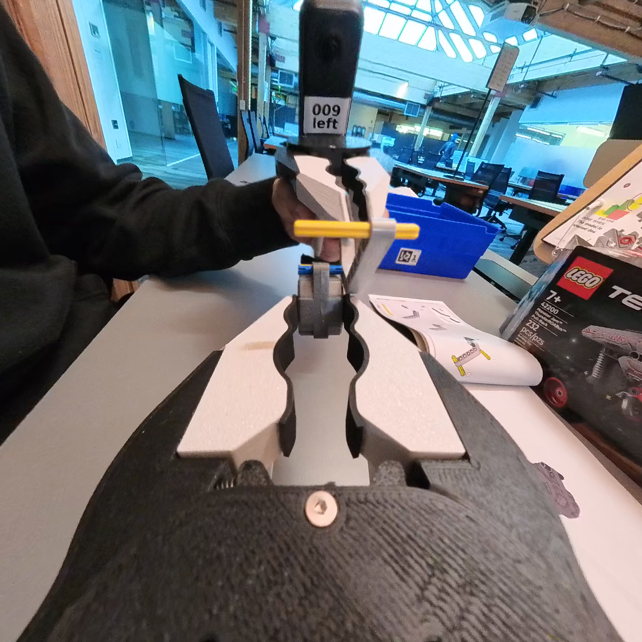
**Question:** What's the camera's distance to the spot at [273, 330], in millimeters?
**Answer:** 103 mm

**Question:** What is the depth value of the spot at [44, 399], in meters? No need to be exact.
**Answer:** 0.18 m

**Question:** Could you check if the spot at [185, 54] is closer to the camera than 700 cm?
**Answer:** Yes

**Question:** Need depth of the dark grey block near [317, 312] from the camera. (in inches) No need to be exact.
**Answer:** 5 in

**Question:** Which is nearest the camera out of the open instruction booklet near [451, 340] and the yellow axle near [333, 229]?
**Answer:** The yellow axle

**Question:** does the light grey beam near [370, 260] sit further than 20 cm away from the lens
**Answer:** No

